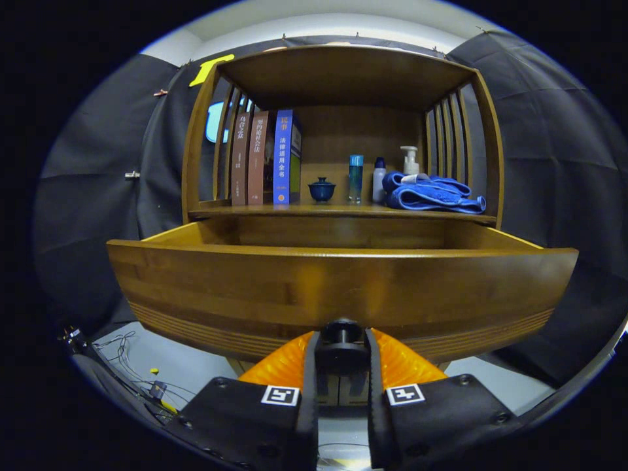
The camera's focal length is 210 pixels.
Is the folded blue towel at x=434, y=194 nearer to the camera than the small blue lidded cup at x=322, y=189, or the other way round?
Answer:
the folded blue towel
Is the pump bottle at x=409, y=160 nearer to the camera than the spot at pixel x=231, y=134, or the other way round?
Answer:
the spot at pixel x=231, y=134
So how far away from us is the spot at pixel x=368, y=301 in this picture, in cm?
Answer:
~13.8cm
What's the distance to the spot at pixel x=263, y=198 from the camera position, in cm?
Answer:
~49.3cm
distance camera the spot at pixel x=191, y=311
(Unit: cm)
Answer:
~16.0cm
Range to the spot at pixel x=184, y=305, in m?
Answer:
~0.160m
